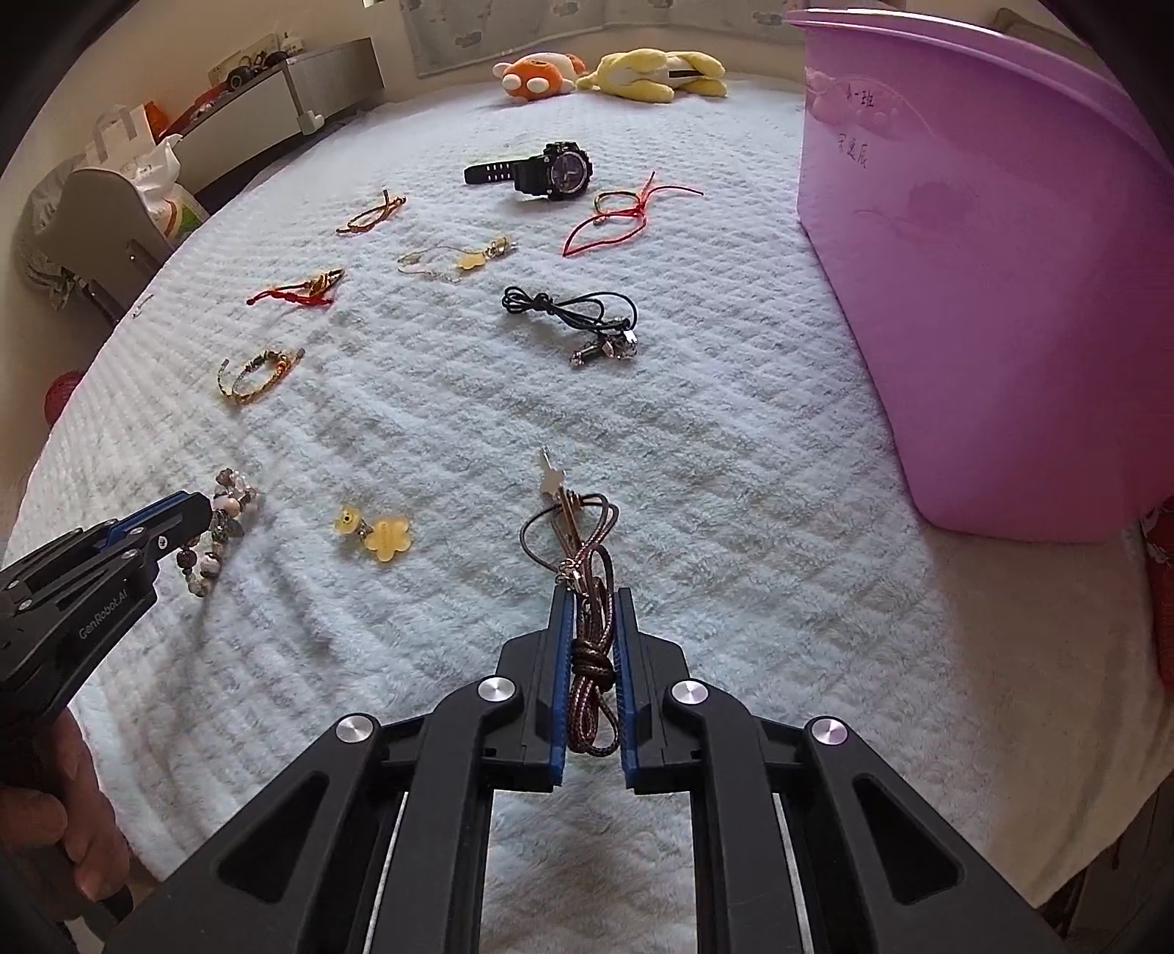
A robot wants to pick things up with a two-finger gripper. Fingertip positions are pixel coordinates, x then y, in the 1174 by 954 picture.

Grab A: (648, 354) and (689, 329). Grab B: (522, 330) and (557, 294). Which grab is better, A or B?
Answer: B

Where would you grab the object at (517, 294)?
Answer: [[550, 341], [582, 301]]

